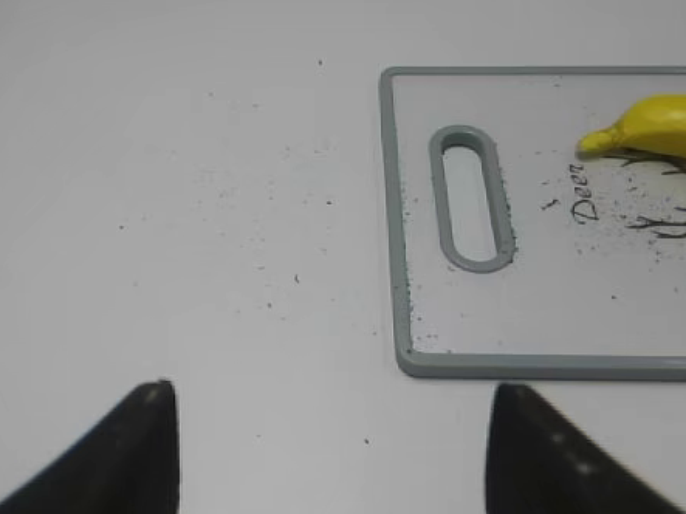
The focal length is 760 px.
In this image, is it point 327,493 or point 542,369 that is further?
point 542,369

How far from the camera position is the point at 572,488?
102 mm

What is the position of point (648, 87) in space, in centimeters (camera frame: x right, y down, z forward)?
(19.7, -11.0, 49.9)

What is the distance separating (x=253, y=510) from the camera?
336mm

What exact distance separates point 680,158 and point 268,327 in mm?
265

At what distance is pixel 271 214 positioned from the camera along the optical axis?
436 mm

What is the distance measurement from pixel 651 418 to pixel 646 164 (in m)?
0.162

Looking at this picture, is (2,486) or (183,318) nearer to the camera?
(2,486)

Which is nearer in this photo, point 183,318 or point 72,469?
point 72,469

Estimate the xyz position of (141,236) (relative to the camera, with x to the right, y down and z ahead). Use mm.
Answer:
(-114, -12, 425)

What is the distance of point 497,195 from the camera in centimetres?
44.0

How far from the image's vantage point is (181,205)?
0.440 meters

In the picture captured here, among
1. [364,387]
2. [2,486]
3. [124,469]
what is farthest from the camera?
[364,387]

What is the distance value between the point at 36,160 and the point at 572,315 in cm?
32.3

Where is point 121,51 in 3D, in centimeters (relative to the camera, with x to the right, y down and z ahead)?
(-15.4, -14.3, 52.2)

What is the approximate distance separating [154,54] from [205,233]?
0.542 ft

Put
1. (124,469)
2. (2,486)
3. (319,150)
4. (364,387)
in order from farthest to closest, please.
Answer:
(319,150) > (364,387) > (124,469) > (2,486)

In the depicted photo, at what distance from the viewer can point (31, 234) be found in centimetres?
42.5

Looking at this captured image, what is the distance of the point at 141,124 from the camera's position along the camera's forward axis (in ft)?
1.572

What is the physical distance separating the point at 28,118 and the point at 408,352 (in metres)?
0.289

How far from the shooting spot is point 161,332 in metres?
0.389

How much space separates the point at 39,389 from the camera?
368 mm

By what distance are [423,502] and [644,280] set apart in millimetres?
169
